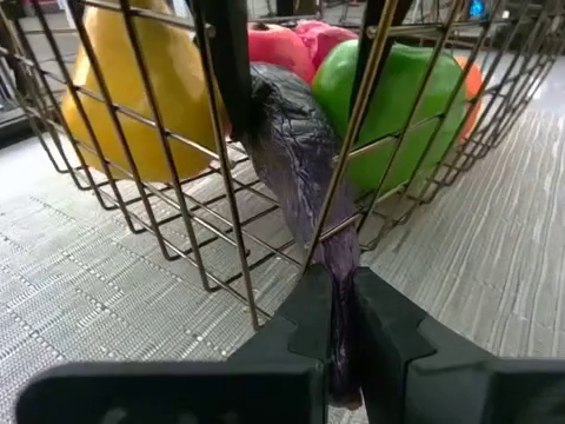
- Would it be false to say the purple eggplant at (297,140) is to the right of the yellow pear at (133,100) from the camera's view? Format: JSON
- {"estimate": "no"}
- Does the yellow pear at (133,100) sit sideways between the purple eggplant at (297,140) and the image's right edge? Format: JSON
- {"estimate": "no"}
